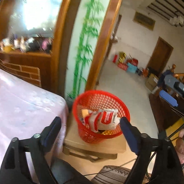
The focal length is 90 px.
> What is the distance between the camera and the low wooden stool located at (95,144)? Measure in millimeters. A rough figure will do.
Around 361 mm.
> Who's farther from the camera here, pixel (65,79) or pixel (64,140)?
Pixel (65,79).
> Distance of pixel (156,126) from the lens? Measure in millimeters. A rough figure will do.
Around 1395 mm.
